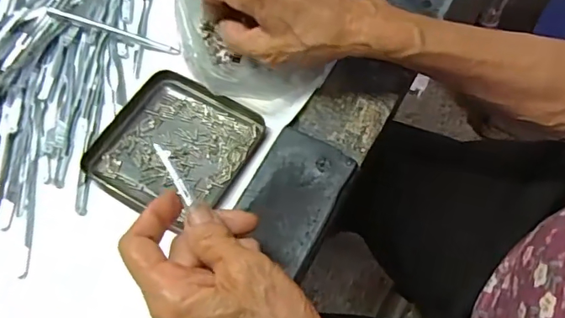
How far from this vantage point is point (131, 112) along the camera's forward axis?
355 mm

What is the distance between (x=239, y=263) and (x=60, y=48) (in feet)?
0.824

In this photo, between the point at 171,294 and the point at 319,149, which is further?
the point at 319,149

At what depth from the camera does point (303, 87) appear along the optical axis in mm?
360

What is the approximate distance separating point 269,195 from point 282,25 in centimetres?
10.9

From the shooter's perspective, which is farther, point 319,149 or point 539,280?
point 319,149

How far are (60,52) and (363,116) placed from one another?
0.768 ft

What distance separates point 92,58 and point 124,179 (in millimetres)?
107

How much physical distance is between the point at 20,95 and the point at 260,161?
0.603 feet

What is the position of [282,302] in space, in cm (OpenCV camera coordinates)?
(0.0, 6.3, 21.7)

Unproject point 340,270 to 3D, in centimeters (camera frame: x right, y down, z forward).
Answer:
(11.5, 22.2, 98.3)

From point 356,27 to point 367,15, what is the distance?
0.53 inches

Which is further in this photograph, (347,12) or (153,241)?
(347,12)

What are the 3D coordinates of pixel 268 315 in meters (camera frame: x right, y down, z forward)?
(-0.006, 0.067, 0.213)

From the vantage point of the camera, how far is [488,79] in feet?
1.082

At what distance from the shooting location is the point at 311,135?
347 mm

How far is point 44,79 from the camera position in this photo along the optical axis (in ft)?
1.189

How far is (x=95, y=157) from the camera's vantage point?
1.105ft

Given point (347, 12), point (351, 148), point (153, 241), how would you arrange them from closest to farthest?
point (153, 241)
point (347, 12)
point (351, 148)

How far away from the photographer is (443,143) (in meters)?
0.510

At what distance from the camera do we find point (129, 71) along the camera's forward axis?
0.378m

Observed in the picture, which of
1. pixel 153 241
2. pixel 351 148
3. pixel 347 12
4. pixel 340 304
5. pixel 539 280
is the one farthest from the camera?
pixel 340 304

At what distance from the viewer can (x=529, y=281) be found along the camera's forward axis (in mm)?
292
